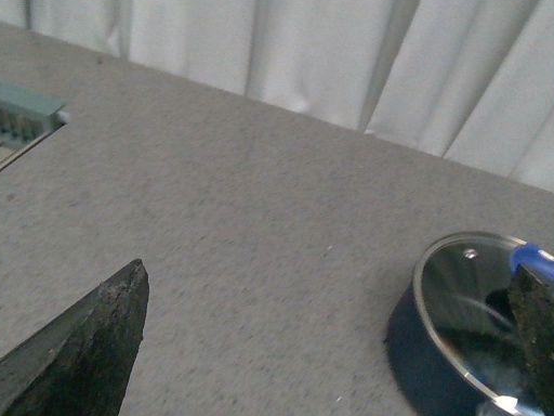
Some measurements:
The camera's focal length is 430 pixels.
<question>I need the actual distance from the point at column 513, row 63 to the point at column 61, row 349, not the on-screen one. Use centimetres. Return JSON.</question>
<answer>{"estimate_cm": 59.0}</answer>
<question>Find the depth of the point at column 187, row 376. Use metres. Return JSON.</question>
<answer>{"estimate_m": 0.340}</answer>
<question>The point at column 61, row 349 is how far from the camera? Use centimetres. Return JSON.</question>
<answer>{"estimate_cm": 7.1}</answer>
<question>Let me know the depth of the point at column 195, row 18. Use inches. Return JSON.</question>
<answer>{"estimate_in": 24.6}</answer>
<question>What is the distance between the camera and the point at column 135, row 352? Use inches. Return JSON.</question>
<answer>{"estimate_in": 3.7}</answer>
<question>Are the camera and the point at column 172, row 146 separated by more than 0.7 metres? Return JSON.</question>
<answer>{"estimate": false}</answer>
